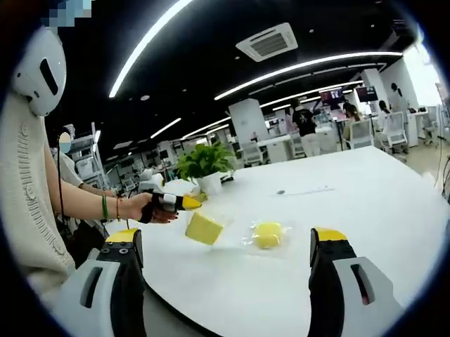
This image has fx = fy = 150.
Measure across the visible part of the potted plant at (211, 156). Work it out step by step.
Real size ≈ 27.1 cm
Edge pixels: (196, 180), (220, 143)
Apparent size = sqrt((220 - 196)^2 + (180 - 143)^2) = 44 px
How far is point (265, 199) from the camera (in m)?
0.625
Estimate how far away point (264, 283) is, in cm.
22.8
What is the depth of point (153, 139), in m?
5.458
